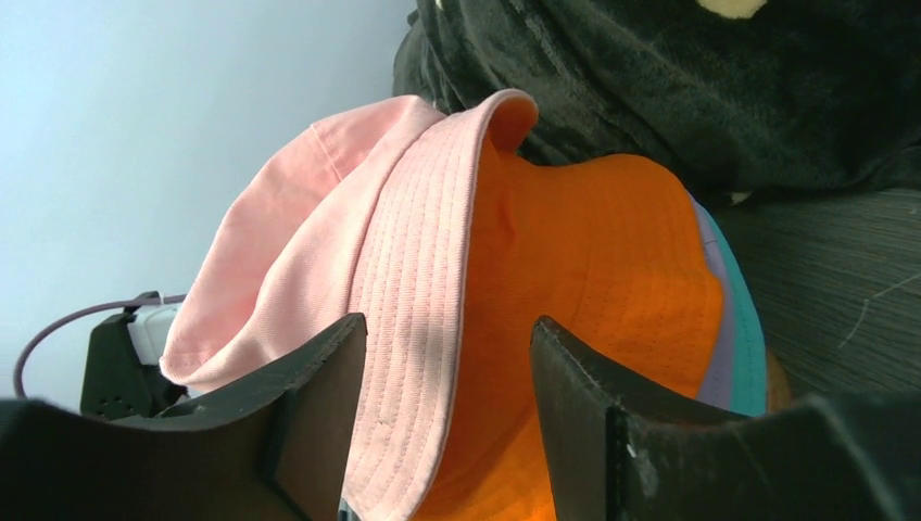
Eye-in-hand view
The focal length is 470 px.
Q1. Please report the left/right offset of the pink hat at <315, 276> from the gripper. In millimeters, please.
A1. Left: 53 mm

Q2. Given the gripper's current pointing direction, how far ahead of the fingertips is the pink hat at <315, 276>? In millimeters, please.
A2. Approx. 36 mm

